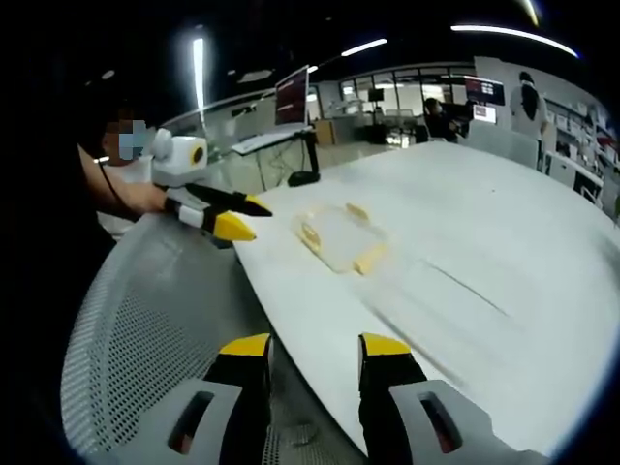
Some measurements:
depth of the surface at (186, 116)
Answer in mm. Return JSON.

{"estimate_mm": 3923}

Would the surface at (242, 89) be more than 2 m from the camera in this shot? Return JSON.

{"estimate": true}

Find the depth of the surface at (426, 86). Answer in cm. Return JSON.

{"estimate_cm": 347.3}

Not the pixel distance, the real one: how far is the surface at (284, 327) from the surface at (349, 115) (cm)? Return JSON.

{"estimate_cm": 522.7}

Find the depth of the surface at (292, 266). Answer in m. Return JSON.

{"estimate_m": 0.301}

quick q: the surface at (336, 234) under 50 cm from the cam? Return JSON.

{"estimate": true}

